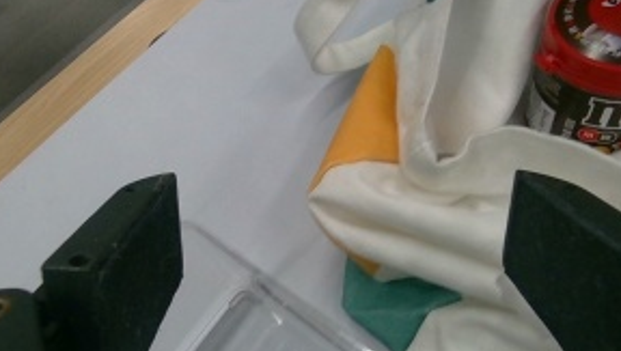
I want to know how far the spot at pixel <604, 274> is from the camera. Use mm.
74 millimetres.
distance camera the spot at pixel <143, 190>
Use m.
0.089 metres.
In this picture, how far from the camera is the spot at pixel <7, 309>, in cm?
6.2 centimetres.
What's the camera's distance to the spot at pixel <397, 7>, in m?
0.349 metres.
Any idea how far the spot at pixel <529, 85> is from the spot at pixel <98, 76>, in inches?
14.0 inches.
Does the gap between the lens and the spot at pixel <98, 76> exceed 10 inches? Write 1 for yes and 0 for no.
1
